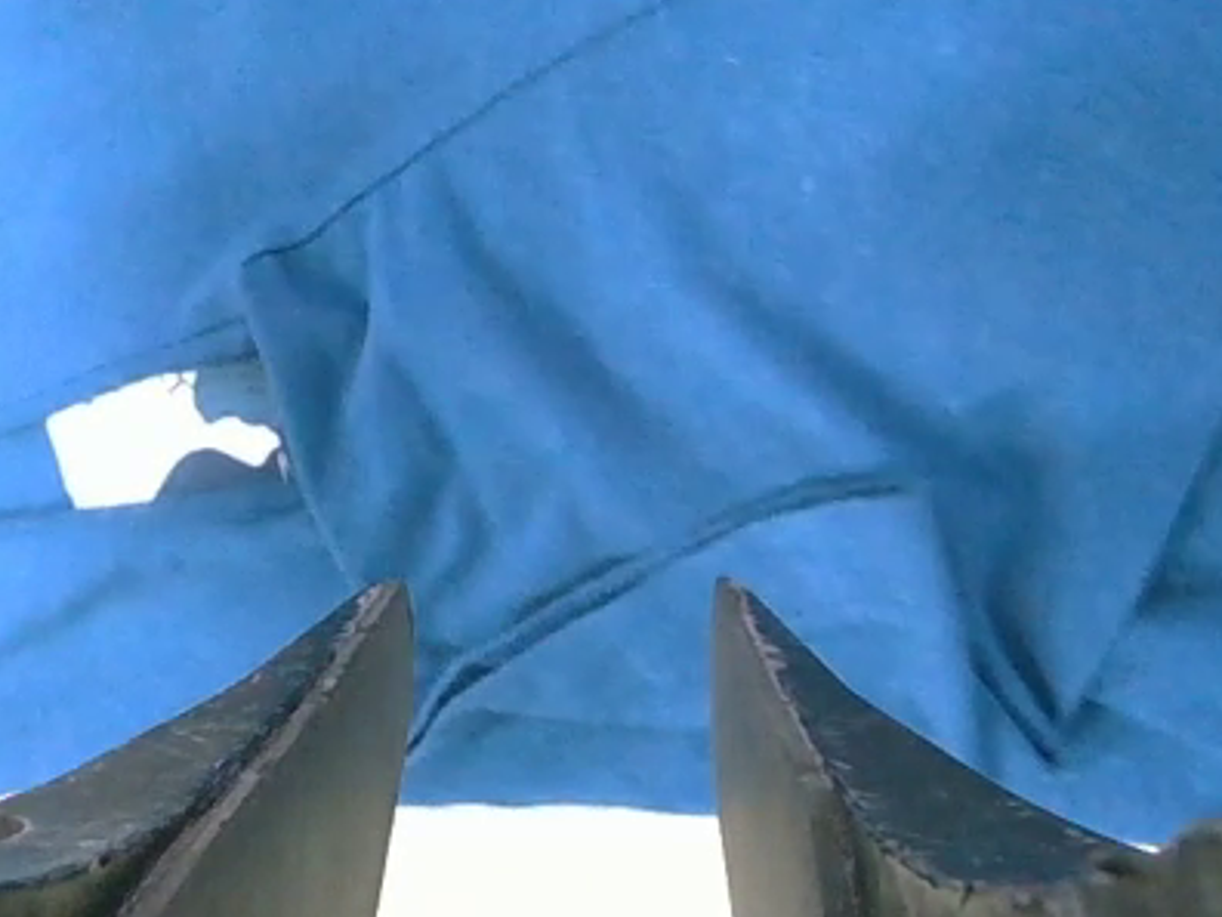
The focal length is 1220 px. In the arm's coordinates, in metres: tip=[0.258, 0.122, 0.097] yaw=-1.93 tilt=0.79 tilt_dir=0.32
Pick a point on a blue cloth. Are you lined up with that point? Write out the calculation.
Blue cloth: at (939, 186)
Spot straight below the gripper: (830, 452)
Gap right in the picture ~ 0.016 m
Gap up in the picture ~ 0.046 m
Picture right, in the arm's axes = (cos(yaw), sin(yaw)) = (cos(-1.93), sin(-1.93)) = (-0.352, -0.936)
Picture up, in the arm's axes = (-sin(yaw), cos(yaw)) = (0.936, -0.352)
Move = gap right * picture right + gap up * picture up = 0.016 * (-0.352, -0.936) + 0.046 * (0.936, -0.352) = (0.037, -0.031) m
Goal = tip + move = (0.258, 0.122) + (0.037, -0.031) = (0.295, 0.091) m
Length of the move = sqrt(0.037**2 + (-0.031)**2) = 0.048 m
Lined up (within 0.02 m)? 0.048 >= 0.02, so no
